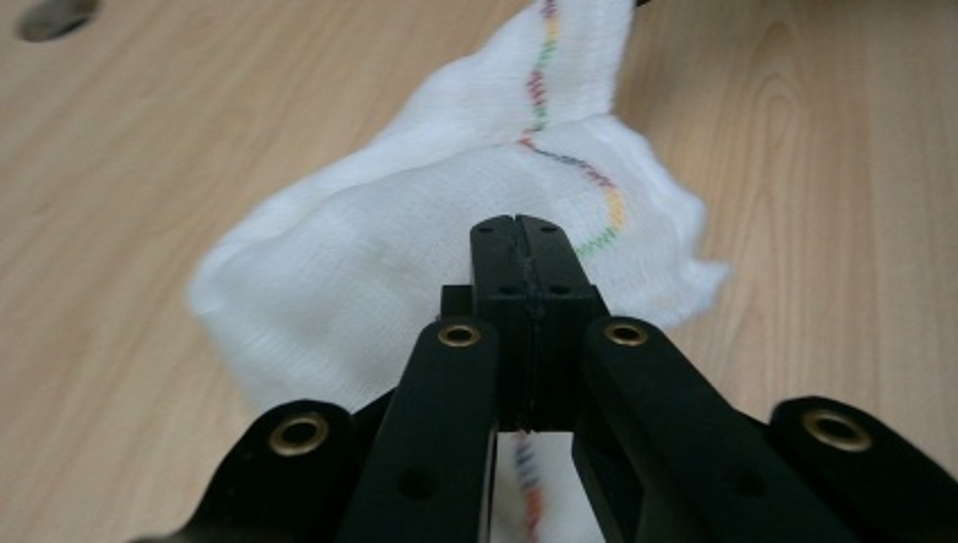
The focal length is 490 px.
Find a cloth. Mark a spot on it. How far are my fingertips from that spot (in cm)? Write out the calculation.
Where the fingertips would meet: pixel (523, 280), depth ~ 11.2 cm
Cloth: pixel (294, 302), depth ~ 13.6 cm
Forward = object depth - fingertip depth = 13.6 - 11.2 = 2.4 cm
Right of the fingertips ~ -6.1 cm
Down from the fingertips ~ 0.6 cm
Distance = sqrt(forward**2 + right**2 + down**2) = sqrt(2.4**2 + (-6.1)**2 + 0.6**2) = 6.6 cm
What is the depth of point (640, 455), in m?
0.060
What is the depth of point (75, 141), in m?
0.237
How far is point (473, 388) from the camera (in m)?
0.066
